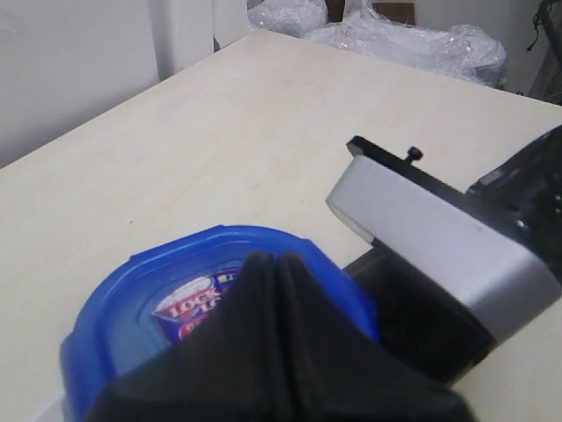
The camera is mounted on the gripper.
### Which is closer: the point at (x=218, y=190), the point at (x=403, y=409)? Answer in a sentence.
Measured from the camera, the closer of the point at (x=218, y=190) and the point at (x=403, y=409) is the point at (x=403, y=409).

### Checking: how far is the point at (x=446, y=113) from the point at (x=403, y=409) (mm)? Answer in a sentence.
The actual distance between the point at (x=446, y=113) and the point at (x=403, y=409) is close to 564 mm.

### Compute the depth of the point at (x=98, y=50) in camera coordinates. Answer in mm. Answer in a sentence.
The picture puts the point at (x=98, y=50) at a depth of 535 mm.

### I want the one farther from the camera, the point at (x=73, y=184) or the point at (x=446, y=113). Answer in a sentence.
Of the pair the point at (x=73, y=184) and the point at (x=446, y=113), the one farther out is the point at (x=446, y=113).

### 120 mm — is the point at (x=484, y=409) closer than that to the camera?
no

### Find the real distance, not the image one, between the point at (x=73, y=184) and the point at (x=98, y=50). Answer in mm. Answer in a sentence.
The estimated distance from the point at (x=98, y=50) to the point at (x=73, y=184) is 204 mm.

